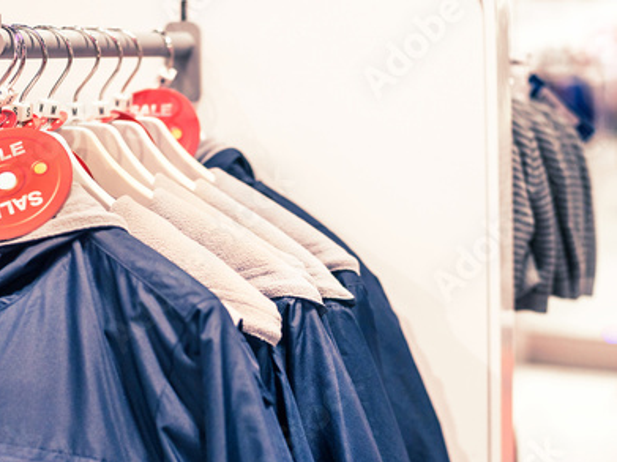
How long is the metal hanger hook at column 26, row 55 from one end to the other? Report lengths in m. 0.063 metres, roughly.
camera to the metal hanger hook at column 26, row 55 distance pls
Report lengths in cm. Somewhere near 122.8 centimetres.
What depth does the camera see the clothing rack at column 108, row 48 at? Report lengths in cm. About 134.8 centimetres.
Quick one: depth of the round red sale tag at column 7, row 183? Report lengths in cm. 116.1 centimetres, roughly.
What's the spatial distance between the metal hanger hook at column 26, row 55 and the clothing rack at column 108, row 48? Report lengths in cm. I'd say 14.0 centimetres.
